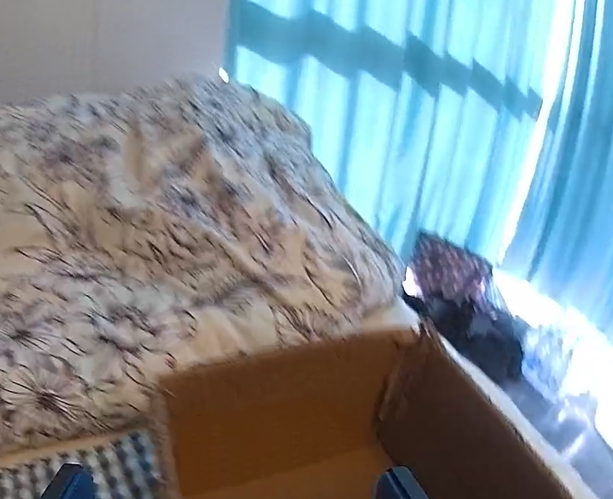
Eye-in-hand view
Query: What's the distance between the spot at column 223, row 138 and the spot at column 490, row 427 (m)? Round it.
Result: 0.52 m
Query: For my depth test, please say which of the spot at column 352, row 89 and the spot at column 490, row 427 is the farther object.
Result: the spot at column 352, row 89
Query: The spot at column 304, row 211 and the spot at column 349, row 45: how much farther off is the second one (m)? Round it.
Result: 0.77 m
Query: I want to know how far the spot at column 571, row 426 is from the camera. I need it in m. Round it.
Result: 1.47 m
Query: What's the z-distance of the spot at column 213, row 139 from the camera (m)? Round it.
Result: 0.63 m
